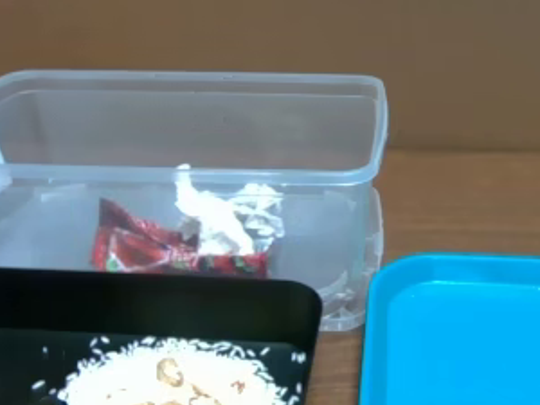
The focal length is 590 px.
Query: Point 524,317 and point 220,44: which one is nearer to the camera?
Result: In the depth comparison of point 524,317 and point 220,44, the closer one is point 524,317.
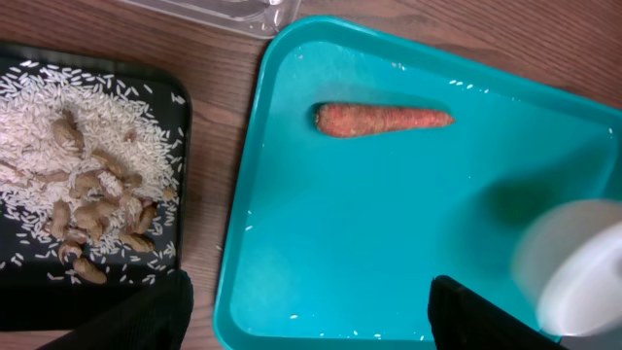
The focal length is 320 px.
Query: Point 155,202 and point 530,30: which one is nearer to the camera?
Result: In the depth comparison of point 155,202 and point 530,30, the closer one is point 155,202.
